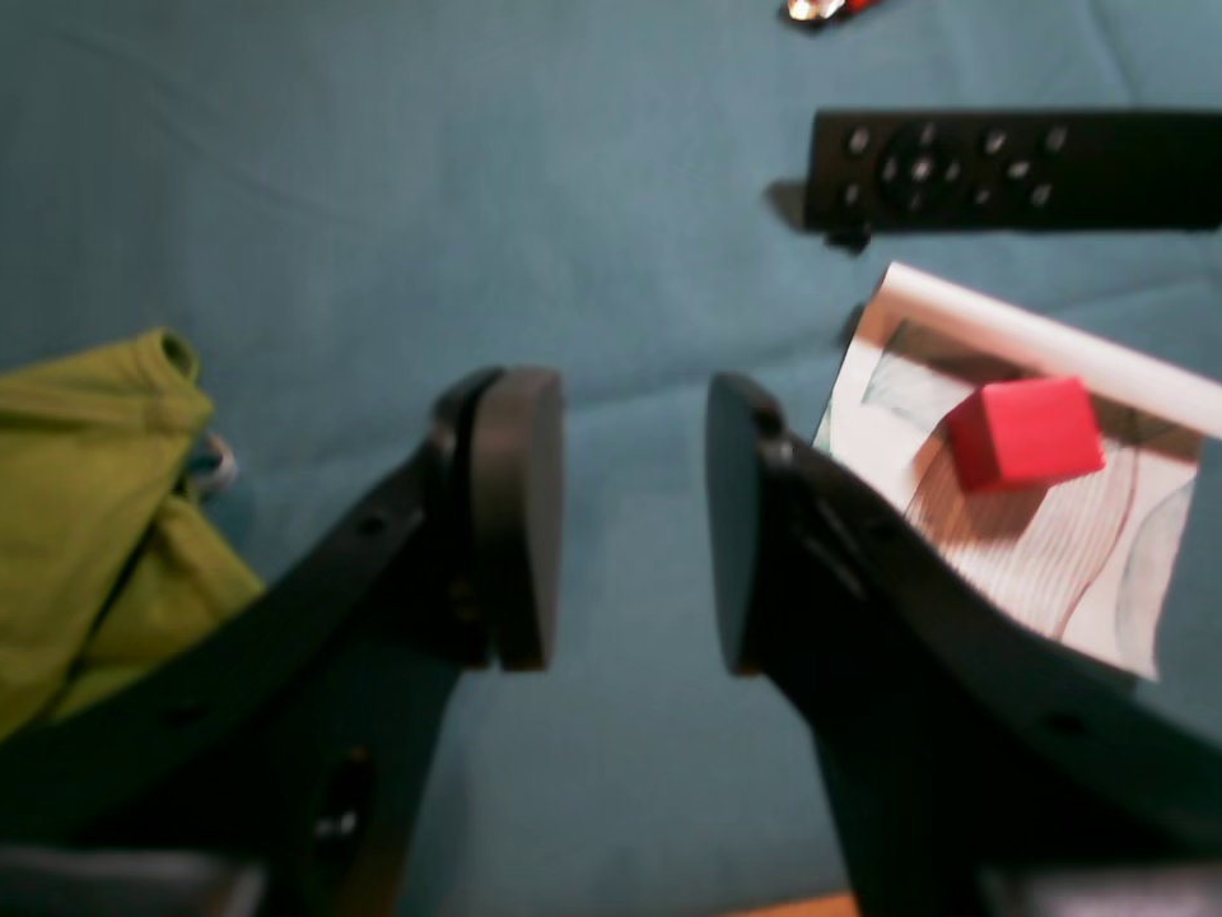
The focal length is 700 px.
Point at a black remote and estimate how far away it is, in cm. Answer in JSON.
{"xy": [917, 170], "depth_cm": 24.3}
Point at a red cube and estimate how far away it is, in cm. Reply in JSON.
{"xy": [1025, 437], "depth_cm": 20.9}
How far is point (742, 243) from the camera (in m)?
0.261
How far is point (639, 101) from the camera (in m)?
0.278
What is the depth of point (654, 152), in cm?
27.2
